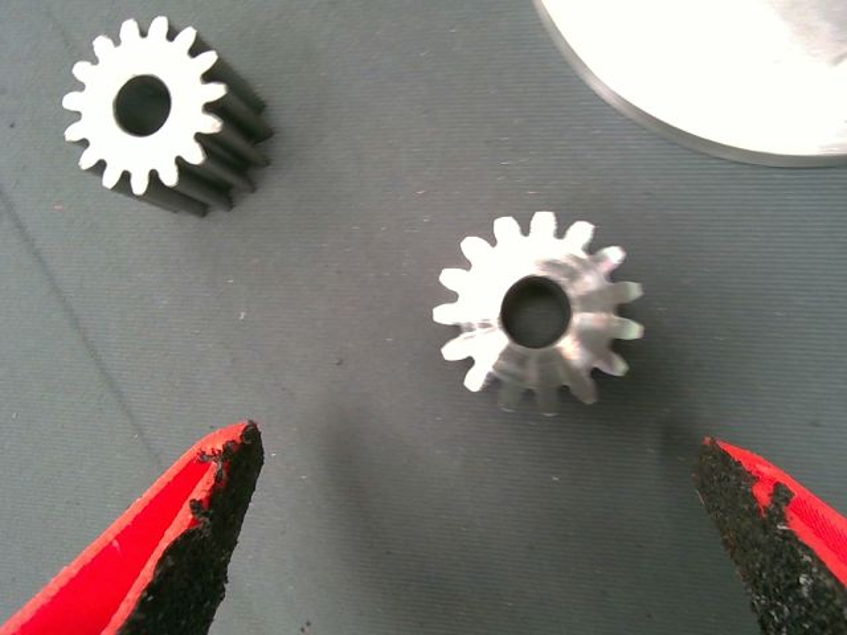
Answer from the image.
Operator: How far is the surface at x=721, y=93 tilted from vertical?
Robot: Approximately 88°.
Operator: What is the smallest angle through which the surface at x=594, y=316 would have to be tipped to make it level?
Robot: Approximately 2°.
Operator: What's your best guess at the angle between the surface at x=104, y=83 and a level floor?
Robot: Approximately 0°.
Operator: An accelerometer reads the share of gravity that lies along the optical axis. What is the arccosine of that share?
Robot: Approximately 9°.
